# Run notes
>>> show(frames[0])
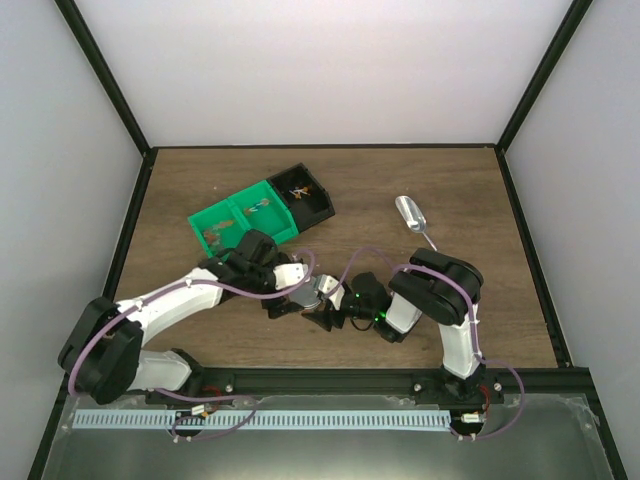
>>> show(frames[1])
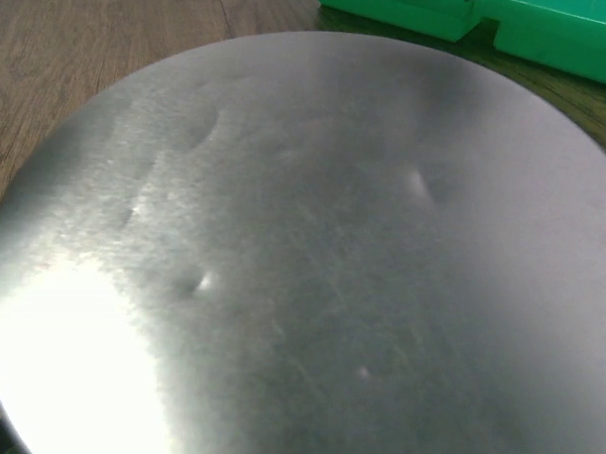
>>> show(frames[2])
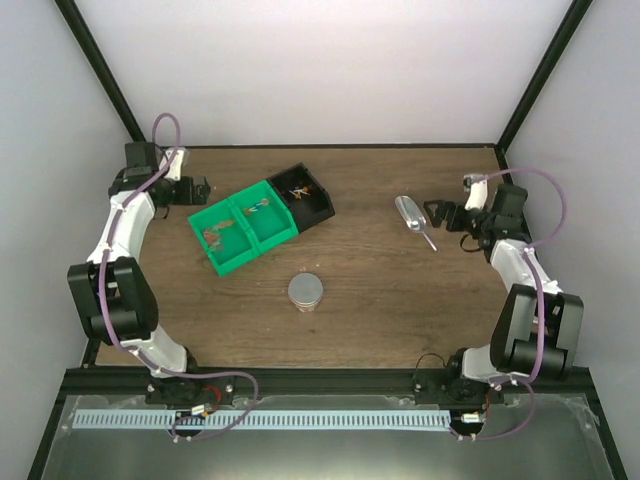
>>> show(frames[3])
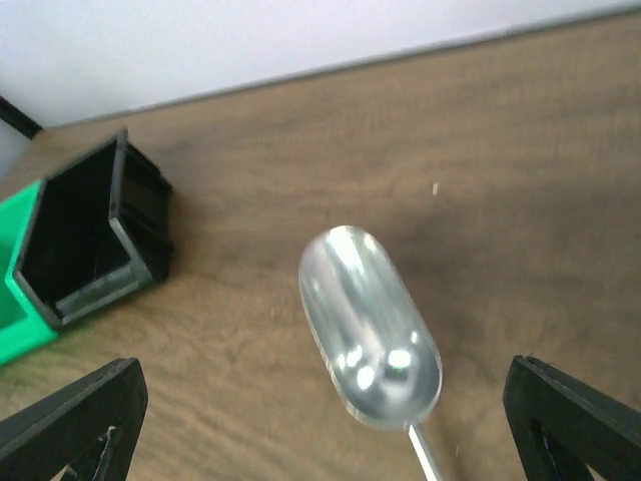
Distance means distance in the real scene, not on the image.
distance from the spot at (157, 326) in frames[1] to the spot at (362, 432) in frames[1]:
23 millimeters
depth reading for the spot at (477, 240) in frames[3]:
268 millimeters
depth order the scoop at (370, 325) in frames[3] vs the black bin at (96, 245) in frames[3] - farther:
the black bin
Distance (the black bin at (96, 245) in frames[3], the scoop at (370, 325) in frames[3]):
385 millimeters
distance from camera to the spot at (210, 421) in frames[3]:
284 millimeters
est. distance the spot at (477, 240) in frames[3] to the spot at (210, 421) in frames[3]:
230 millimeters
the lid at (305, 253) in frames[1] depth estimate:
46 millimeters
